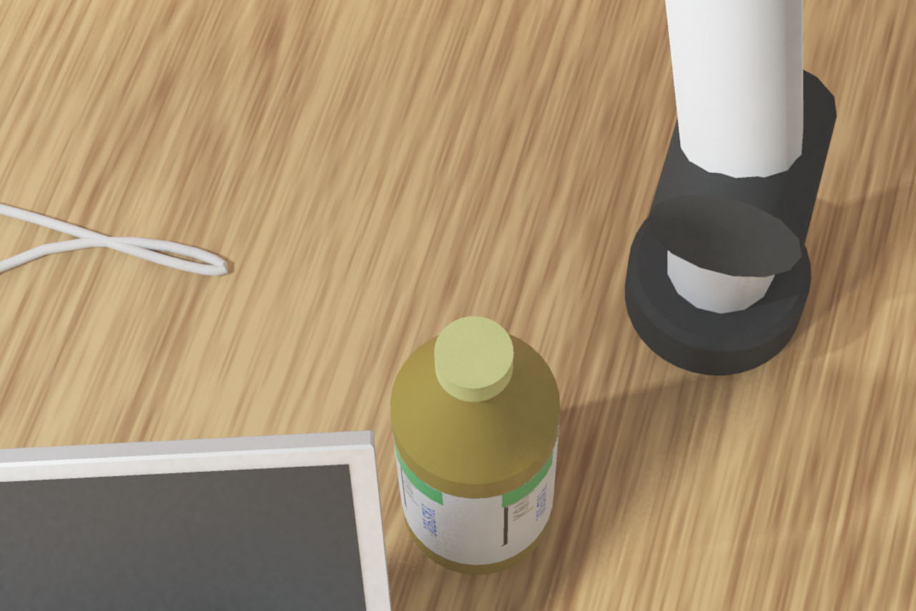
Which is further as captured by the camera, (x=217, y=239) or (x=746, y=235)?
(x=217, y=239)

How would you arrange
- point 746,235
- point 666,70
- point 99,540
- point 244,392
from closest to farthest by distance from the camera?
point 99,540 → point 746,235 → point 244,392 → point 666,70

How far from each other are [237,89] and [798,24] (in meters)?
0.362

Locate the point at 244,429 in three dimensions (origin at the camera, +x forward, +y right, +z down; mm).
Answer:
(884, -100, 58)

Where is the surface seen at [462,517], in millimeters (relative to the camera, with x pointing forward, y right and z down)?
(783, 2, 88)

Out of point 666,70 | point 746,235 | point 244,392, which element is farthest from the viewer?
point 666,70

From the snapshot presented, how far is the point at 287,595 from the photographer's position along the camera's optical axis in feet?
2.331

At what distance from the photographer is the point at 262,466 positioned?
25.68 inches

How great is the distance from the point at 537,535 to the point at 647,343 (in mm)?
113

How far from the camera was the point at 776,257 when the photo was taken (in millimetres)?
784

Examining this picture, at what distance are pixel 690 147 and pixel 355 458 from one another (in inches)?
8.05

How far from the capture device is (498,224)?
92.9 centimetres

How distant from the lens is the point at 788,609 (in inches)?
33.12

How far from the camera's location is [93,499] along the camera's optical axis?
2.169 ft

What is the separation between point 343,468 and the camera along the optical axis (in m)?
0.654

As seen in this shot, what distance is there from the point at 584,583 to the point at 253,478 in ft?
0.785

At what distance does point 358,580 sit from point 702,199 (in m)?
0.206

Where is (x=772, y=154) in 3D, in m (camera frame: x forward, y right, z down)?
(0.748, 0.124, -0.060)

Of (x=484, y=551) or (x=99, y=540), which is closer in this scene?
(x=99, y=540)

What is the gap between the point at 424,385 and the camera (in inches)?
29.16

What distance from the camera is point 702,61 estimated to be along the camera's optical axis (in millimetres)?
695

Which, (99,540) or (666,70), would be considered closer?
(99,540)
